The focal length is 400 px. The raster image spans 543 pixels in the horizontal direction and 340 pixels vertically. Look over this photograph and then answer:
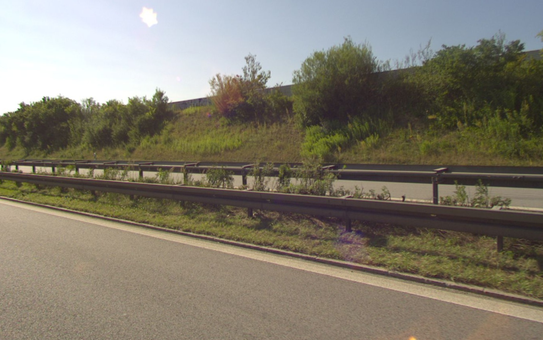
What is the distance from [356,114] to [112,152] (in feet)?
92.0

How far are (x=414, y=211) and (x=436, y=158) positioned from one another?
17533mm

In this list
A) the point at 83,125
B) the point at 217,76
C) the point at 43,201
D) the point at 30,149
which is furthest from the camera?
the point at 30,149

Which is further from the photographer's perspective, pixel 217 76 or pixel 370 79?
pixel 217 76

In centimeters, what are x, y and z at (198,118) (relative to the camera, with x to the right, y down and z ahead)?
(-760, -520, 4042)

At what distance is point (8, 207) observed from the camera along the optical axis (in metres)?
11.1

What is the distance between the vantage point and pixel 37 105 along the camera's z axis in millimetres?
60863

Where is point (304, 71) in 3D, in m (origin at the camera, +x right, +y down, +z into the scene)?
(2.40, -7.03, 29.02)

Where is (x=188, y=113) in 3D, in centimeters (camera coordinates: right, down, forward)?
(-910, -597, 4242)

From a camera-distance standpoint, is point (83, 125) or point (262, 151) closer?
point (262, 151)

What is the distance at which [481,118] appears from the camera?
22.2 m

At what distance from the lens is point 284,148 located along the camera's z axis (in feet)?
93.3

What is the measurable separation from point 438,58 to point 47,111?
55.1 meters

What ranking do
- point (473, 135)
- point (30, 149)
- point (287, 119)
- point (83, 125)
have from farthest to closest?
point (30, 149) → point (83, 125) → point (287, 119) → point (473, 135)

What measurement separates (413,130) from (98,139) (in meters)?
36.2

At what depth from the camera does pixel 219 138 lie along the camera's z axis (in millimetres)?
33761

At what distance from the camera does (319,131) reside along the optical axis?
27383mm

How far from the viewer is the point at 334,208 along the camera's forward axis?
6090mm

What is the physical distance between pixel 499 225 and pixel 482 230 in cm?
19

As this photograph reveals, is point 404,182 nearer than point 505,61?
Yes

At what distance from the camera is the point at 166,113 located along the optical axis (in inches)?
1771

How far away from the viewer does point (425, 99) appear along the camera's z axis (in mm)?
26030

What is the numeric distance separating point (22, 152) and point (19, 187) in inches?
2173
